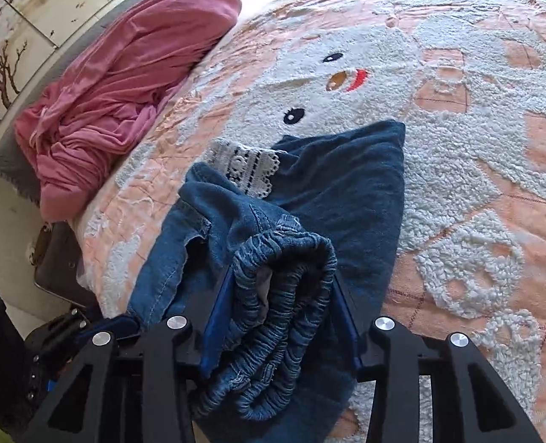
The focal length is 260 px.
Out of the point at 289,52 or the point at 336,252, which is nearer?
the point at 336,252

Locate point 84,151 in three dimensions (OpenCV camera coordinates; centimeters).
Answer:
(-53.5, -18.9, 57.6)

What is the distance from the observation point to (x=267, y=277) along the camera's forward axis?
0.112 m

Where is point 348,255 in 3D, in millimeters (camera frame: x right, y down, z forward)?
(37, 17, 124)

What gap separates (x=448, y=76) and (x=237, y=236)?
221mm

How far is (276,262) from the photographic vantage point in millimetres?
111

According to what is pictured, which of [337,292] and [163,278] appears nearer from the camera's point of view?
[337,292]

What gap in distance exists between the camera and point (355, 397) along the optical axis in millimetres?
107

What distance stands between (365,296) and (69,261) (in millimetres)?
1531

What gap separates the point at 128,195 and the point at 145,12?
0.625 meters

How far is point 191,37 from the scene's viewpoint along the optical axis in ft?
2.147

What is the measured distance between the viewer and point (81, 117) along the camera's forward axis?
57.6cm

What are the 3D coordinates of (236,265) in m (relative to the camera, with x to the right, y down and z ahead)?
(-0.015, 0.019, 0.107)

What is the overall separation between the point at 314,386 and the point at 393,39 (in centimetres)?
34.1

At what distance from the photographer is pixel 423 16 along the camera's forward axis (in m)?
0.221

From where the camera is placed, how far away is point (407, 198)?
0.482 ft

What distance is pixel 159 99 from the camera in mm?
695

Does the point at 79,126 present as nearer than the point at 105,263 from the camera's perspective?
No

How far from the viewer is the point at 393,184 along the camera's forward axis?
12.5cm

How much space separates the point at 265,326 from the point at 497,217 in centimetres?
13.9

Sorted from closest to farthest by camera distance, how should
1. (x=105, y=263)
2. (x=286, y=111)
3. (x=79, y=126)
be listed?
(x=286, y=111) < (x=105, y=263) < (x=79, y=126)

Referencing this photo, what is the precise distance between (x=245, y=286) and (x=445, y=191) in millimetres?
128

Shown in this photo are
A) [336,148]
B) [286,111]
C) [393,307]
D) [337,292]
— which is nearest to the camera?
[337,292]
